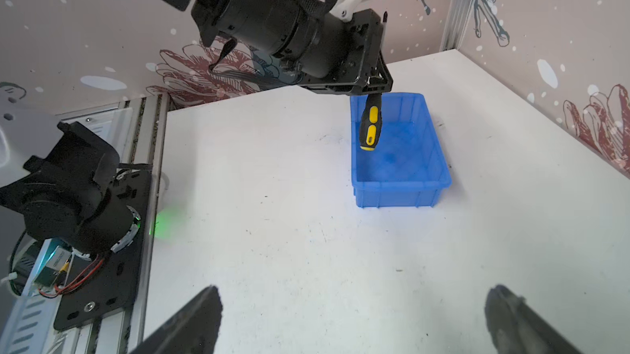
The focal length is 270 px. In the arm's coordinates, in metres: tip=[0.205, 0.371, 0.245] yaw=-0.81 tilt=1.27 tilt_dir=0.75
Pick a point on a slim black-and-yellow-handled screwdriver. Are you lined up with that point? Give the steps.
Slim black-and-yellow-handled screwdriver: at (371, 124)
Spot straight below the gripper: below the picture
Gap right in the picture ≈ 0.026 m
Gap up in the picture ≈ 0.211 m
Picture right, in the arm's axes = (cos(yaw), sin(yaw)) = (cos(-0.81), sin(-0.81)) = (0.689, -0.724)
Picture up, in the arm's axes = (-sin(yaw), cos(yaw)) = (0.724, 0.689)
Move = gap right · picture right + gap up · picture up = 0.026 · (0.689, -0.724) + 0.211 · (0.724, 0.689) = (0.171, 0.127) m
Goal = tip + move = (0.205, 0.371) + (0.171, 0.127) = (0.376, 0.498) m
Length of the move = √(0.171² + 0.127²) = 0.213 m
Lined up (within 0.02 m)? 0.213 ≥ 0.02, so no
